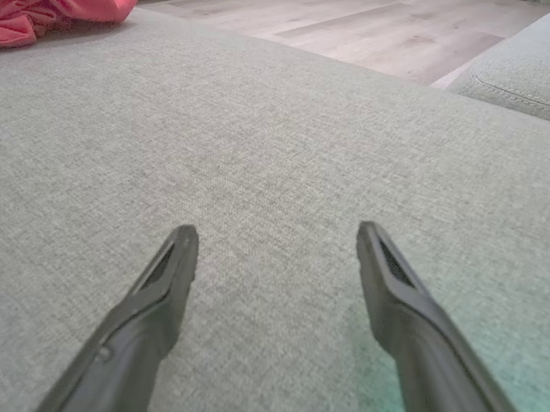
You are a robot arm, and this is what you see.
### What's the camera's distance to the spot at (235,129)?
17.9 cm

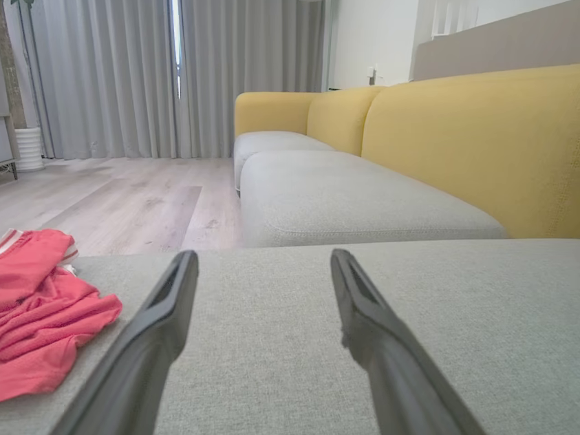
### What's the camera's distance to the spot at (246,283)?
36.6 cm

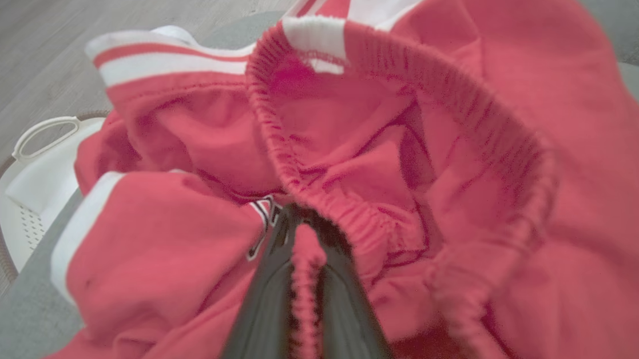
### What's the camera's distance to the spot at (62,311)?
12.4 cm

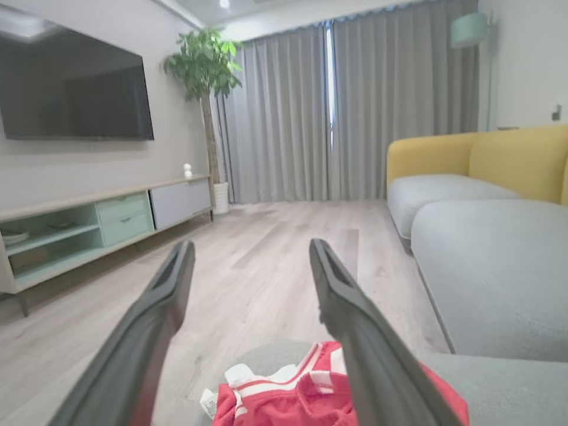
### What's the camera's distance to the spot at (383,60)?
337.4 cm

